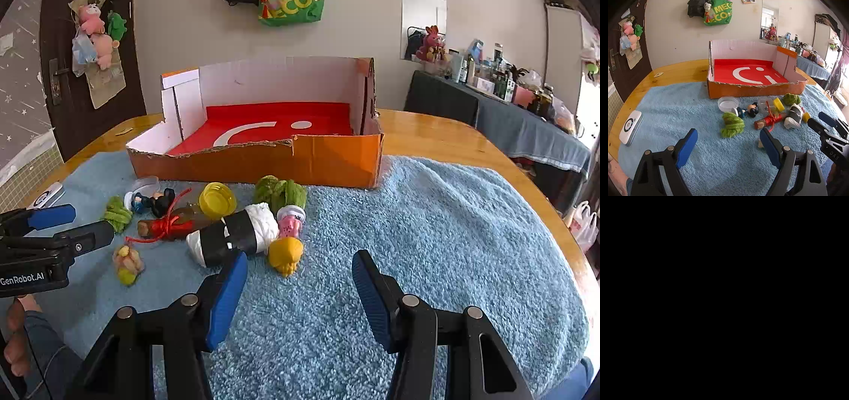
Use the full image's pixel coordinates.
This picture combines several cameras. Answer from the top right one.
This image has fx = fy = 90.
(1) Let me check the distance from the spot at <703, 110> to the orange cardboard box at <752, 90>. (in meters)
Solution: 0.111 metres
(2) what depth is the orange cardboard box at <752, 90> at
(in meters)
Solution: 0.192 metres
(3) Please determine how far apart the spot at <732, 142> and the blue towel at <683, 108> are. (in meters)
Solution: 0.122 metres
(4) Which one is closer to the lens, the spot at <764, 40> or the blue towel at <683, 108>, in this image?
Solution: the blue towel at <683, 108>
(5) Which is nearer to us in this shot, the spot at <676, 61> or the spot at <703, 110>?
Solution: the spot at <703, 110>
(6) So how far is the spot at <801, 72> from the spot at <665, 53>, in meters?
Solution: 1.633 metres
